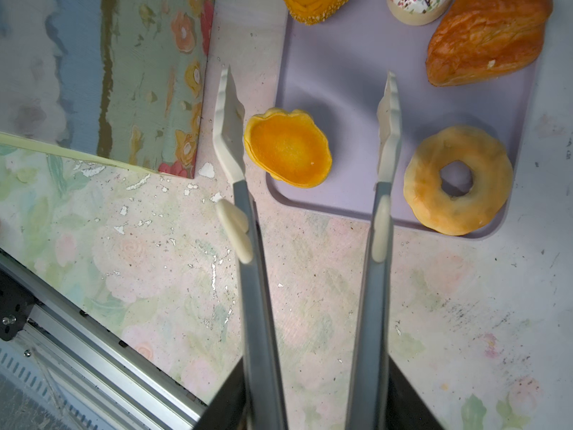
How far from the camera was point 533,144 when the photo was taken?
241mm

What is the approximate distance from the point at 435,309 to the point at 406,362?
6.9cm

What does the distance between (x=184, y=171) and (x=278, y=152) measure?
127 millimetres

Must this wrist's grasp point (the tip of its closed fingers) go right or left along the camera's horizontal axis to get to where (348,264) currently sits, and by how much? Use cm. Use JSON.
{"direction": "right", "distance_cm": 6.7}

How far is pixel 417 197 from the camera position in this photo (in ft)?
0.792

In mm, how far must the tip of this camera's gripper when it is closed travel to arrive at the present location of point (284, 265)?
209

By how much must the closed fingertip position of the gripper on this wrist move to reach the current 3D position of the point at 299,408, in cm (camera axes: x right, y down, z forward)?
(0.8, 17.6, 20.6)

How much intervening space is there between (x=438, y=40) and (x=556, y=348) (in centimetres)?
34.2

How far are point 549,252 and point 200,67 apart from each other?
443mm

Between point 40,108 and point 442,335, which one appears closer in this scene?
point 40,108

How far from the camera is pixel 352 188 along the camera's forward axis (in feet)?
0.915

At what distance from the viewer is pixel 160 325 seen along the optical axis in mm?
337

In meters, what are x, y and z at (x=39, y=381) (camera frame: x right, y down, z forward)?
(-0.346, 0.219, 0.372)

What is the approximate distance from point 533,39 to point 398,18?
0.130 meters

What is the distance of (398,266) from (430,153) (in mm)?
122

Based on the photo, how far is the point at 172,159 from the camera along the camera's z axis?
0.280 metres

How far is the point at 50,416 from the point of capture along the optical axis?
36.8cm

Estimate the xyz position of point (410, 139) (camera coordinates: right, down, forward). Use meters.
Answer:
(0.142, -0.079, 0.264)

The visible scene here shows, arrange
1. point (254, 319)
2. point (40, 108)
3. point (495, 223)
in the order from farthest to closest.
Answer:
point (495, 223), point (40, 108), point (254, 319)

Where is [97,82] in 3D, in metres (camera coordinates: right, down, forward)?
(-0.135, -0.089, 0.195)

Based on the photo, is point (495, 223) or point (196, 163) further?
point (196, 163)

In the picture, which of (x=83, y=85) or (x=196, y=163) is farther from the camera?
(x=196, y=163)

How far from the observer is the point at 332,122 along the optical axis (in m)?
0.282

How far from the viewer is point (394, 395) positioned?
68 millimetres

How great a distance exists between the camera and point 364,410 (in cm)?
6.3

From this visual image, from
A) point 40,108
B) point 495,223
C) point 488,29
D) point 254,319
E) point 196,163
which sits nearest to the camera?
point 254,319

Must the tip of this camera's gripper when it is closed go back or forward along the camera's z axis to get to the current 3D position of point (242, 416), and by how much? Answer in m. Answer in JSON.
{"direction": "back", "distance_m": 0.019}
